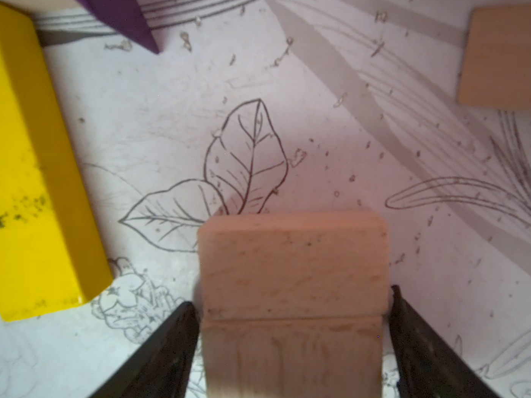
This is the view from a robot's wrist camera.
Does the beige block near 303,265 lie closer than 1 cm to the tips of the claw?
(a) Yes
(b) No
(b) No
